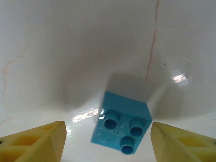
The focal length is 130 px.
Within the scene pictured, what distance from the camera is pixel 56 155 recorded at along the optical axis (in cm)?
7.9

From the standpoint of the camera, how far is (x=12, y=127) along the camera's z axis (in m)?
0.12

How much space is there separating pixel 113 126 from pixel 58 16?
74mm

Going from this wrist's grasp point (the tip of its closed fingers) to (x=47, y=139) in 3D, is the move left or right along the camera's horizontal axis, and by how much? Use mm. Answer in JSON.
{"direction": "left", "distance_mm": 32}

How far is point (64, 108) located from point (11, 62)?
5.1 cm

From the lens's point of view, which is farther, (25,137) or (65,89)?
(65,89)

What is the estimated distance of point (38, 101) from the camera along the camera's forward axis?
0.342 ft

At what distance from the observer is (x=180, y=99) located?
93mm

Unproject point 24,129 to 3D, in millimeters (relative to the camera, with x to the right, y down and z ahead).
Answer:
(-74, 44, 118)

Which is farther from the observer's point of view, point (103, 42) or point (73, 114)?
point (73, 114)

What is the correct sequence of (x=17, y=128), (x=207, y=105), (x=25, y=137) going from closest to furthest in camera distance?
(x=25, y=137) → (x=207, y=105) → (x=17, y=128)

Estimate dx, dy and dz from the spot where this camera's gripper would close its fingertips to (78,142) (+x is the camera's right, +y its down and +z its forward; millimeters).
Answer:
(-27, 21, 24)

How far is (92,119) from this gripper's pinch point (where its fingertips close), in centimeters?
1.8

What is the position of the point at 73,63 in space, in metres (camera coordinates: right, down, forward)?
(-0.022, -0.012, 0.090)

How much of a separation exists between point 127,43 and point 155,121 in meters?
0.06

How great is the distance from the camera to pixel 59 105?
0.10 meters

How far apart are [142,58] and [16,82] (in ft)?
0.31

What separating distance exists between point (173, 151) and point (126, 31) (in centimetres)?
6.9

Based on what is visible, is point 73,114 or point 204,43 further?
point 73,114

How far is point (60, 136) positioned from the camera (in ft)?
0.28

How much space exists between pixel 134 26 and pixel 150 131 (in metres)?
0.07

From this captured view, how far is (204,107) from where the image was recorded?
93 millimetres

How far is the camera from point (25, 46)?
3.46 inches

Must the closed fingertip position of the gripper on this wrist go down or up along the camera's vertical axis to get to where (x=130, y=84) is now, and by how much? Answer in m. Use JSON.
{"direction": "up", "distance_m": 0.031}

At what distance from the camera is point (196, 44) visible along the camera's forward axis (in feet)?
0.26

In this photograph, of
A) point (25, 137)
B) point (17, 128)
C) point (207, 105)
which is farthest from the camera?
point (17, 128)

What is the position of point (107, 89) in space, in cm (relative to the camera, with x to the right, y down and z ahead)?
(0.0, 0.6, 9.5)
